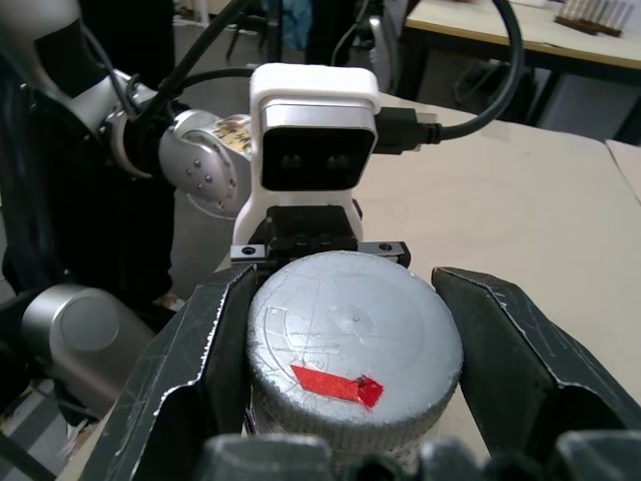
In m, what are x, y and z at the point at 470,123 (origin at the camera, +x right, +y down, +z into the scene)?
(0.062, -0.046, 0.157)

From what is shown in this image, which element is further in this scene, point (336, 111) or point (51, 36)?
point (51, 36)

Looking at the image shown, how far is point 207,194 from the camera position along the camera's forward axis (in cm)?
27.8

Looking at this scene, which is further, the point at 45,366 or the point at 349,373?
the point at 45,366

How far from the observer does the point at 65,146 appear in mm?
320

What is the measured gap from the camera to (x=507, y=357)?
0.222 ft

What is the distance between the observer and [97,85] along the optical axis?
29.3 centimetres

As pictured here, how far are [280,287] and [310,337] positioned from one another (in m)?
0.016

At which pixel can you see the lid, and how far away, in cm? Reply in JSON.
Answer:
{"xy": [351, 341], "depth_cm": 8.0}

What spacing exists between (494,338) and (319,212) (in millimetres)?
107

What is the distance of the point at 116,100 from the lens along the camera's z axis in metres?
0.300

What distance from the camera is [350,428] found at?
2.67 inches

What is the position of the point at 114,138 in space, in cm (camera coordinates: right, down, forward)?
(-15.0, -7.5, 29.5)

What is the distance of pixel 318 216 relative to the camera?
16.9 centimetres

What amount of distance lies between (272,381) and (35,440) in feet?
3.551

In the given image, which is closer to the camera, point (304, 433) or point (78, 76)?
point (304, 433)

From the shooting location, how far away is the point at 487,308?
7.6 centimetres
